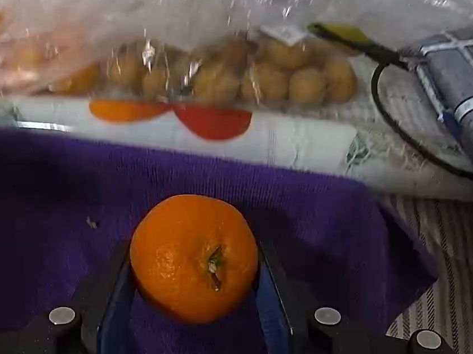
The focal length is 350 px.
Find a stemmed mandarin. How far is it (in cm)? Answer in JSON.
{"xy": [194, 259], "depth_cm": 9.6}
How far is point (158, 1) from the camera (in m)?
0.176
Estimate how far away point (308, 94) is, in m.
0.186
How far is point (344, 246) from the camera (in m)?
0.123
